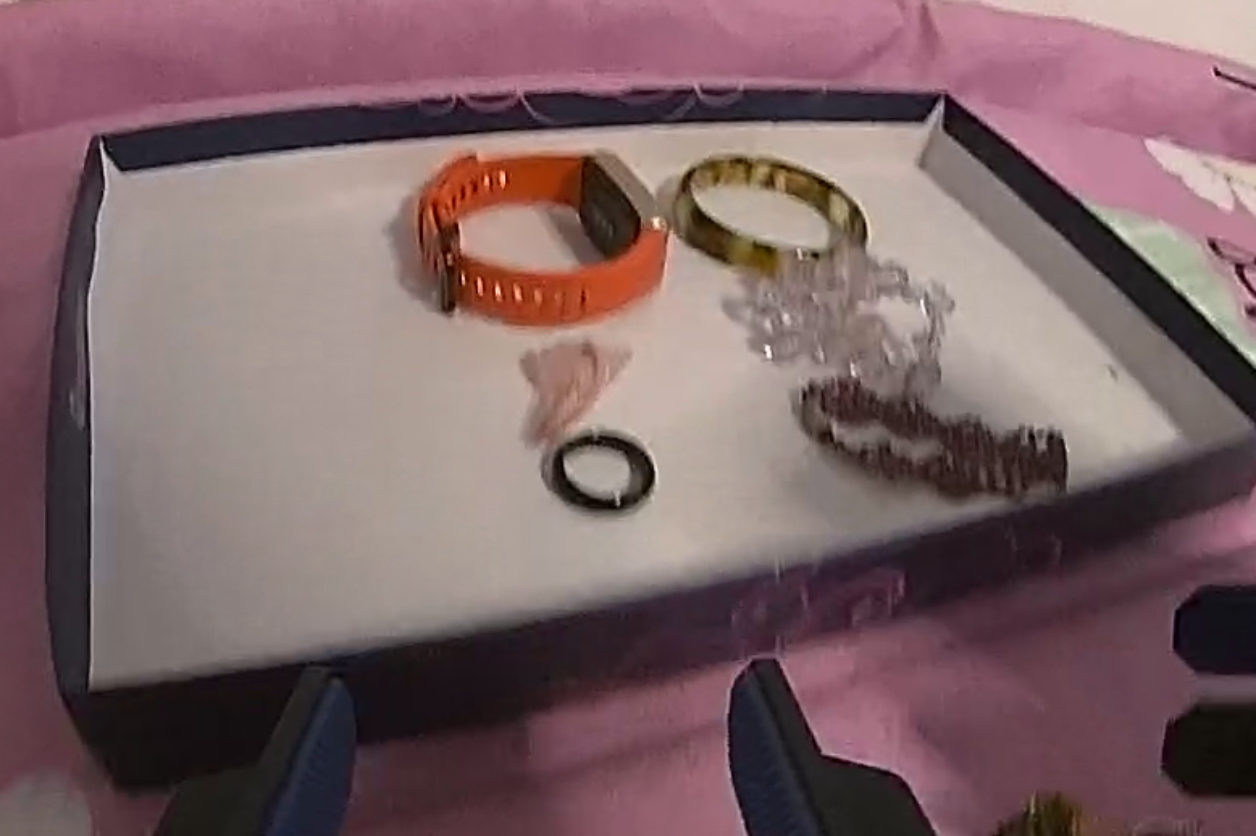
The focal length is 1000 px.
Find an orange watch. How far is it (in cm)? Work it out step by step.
Location: (604, 194)
Opposite edges: (417, 240), (667, 240)
Apparent size = 667 - 417 = 250 px
Actual size ≈ 6.4 cm
Depth = focal length × actual size / apparent size = 1000 × 6.4 / 250 = 25.6 cm
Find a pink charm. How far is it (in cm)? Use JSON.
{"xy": [569, 376], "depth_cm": 23.3}
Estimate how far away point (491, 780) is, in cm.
16.1
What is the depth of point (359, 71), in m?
0.343
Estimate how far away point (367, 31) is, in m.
0.337
